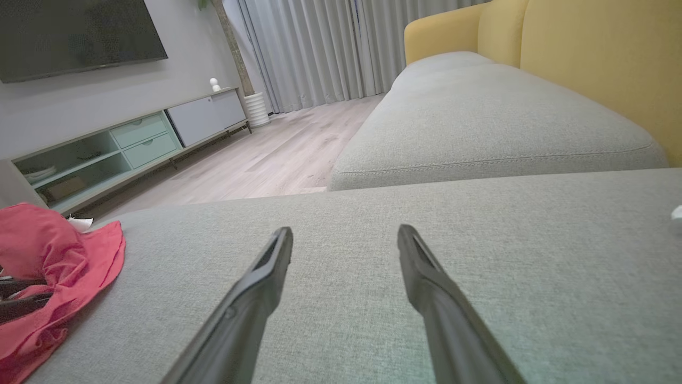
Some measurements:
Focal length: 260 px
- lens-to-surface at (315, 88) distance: 347 cm.
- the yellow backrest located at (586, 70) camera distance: 61 cm.
